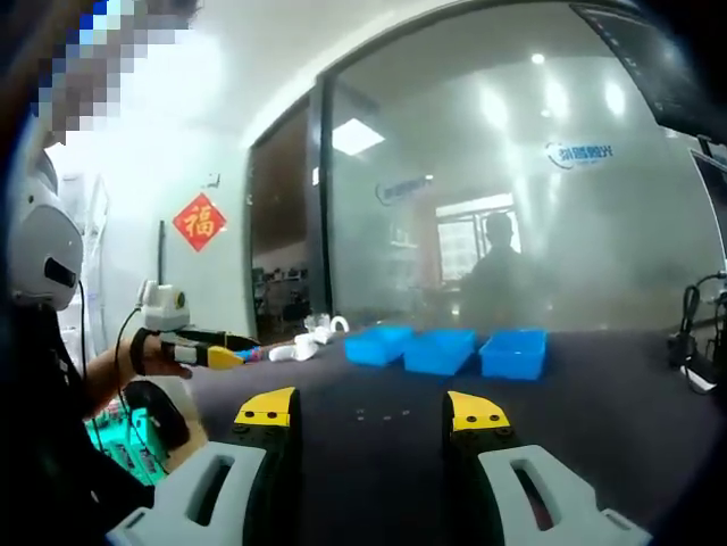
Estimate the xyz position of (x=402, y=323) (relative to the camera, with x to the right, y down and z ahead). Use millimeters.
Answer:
(96, 161, 867)

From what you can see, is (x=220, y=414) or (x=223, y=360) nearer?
(x=223, y=360)

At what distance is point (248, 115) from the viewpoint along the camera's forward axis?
1448 mm

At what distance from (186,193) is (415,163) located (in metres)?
1.63

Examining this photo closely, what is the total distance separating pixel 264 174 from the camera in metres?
1.59

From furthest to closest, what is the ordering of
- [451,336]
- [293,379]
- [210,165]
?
[210,165], [451,336], [293,379]

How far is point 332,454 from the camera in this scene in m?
0.21

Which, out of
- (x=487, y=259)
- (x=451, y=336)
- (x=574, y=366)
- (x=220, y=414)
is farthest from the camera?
(x=487, y=259)

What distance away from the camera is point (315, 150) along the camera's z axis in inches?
42.75

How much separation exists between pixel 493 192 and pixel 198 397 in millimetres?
888

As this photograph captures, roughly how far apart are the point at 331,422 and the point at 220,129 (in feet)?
7.41

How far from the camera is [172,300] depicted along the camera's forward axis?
0.808 ft

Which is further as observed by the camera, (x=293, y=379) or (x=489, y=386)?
(x=293, y=379)

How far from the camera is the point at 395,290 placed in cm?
87.7

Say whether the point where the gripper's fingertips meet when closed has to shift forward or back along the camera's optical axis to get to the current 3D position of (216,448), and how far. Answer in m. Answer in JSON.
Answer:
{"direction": "back", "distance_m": 0.080}

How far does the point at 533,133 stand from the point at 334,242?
2.990ft

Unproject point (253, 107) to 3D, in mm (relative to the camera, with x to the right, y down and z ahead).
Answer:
(-983, -1380, 1376)

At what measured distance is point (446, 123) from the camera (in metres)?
0.69

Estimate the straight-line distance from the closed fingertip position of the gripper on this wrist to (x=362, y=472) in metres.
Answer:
0.14

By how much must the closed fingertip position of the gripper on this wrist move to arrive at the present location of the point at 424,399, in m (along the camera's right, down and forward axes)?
(0.062, 0.128, 0.203)

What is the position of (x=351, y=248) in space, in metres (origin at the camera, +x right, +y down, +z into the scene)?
(-0.104, -0.130, 1.005)

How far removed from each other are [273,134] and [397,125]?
4.060 feet

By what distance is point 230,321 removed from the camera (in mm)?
1522

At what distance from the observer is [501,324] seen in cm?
64.5

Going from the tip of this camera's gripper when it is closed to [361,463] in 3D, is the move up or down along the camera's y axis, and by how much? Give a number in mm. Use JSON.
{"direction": "down", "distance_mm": 134}

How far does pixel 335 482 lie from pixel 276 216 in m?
1.59

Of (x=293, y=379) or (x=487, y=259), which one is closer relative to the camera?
(x=293, y=379)
